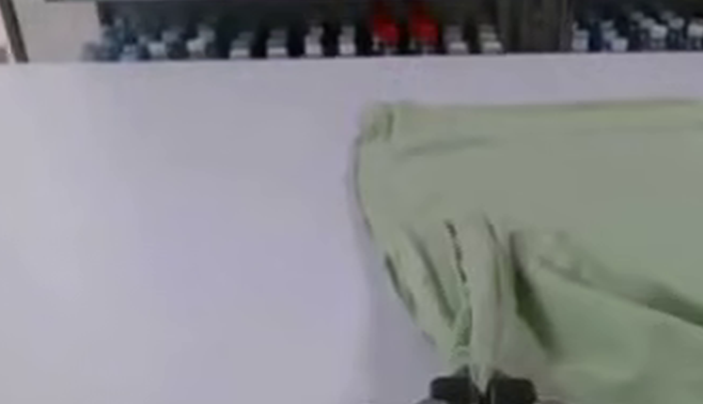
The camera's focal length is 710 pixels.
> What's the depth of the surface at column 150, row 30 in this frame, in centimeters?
157.2
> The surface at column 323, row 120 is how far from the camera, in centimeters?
48.2
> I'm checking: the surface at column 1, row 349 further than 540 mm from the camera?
Nope.
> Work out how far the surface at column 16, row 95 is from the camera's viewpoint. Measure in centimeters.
55.1
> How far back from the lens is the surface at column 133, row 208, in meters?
0.385
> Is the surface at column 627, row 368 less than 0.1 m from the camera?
Nope.
